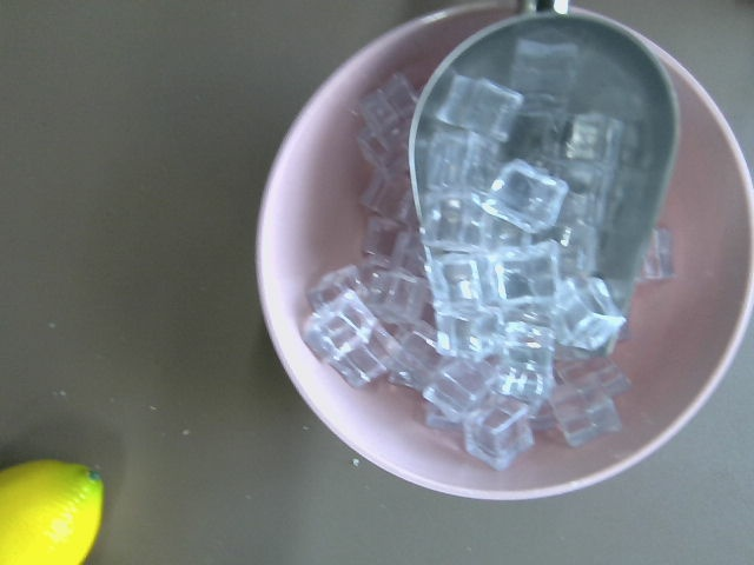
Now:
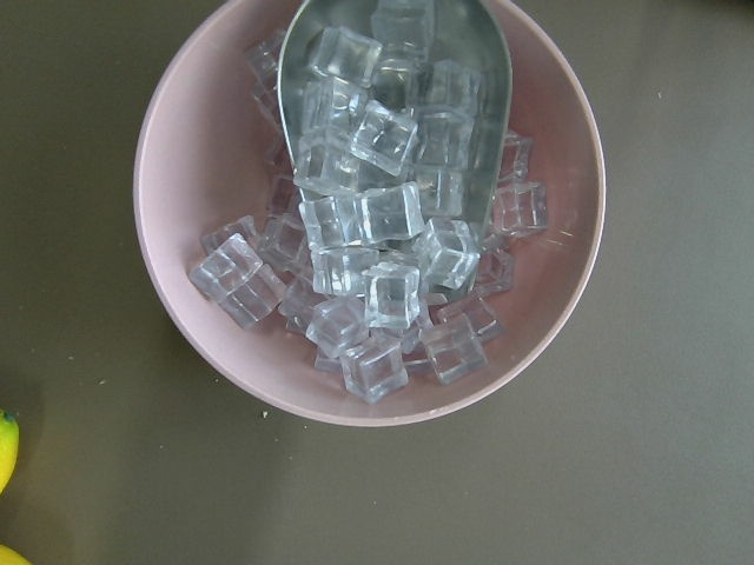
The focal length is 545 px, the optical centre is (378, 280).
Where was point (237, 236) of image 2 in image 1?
[351, 293]
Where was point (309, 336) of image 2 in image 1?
[426, 396]
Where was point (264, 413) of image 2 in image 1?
[355, 461]
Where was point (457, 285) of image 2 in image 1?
[593, 346]
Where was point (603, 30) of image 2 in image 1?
[708, 57]
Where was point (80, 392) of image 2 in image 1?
[163, 443]
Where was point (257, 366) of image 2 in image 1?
[380, 434]
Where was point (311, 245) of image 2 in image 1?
[437, 305]
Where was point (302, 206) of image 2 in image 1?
[428, 265]
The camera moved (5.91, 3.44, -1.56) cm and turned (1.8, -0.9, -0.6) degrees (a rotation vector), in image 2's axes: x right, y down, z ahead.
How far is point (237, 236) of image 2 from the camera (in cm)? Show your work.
Match in image 1: (351, 293)
Lens distortion: small
Without the rotation = (351, 293) rotated by (-1.8, 0.9, 0.6) degrees = (359, 310)
Disparity in x = 359 − 237 = 122 px
Pixels from centre = 359 − 378 = -19 px
Depth = (focal length × move right − pixels from centre × move ahead) ÷ disparity = (545 × 5.91 − (-19) × (-1.56)) ÷ 122 = (3220.95 − 29.64) ÷ 122 = 3191.31 ÷ 122 = 26.2 cm
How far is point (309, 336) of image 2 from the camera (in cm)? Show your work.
Match in image 1: (426, 396)
Lens distortion: small
Without the rotation = (426, 396) rotated by (-1.8, 0.9, 0.6) degrees = (434, 415)
Disparity in x = 434 − 309 = 125 px
Pixels from centre = 434 − 378 = 56 px
Depth = (focal length × move right − pixels from centre × move ahead) ÷ disparity = (545 × 5.91 − 56 × (-1.56)) ÷ 125 = (3220.95 − (-87.36)) ÷ 125 = 3308.31 ÷ 125 = 26.5 cm
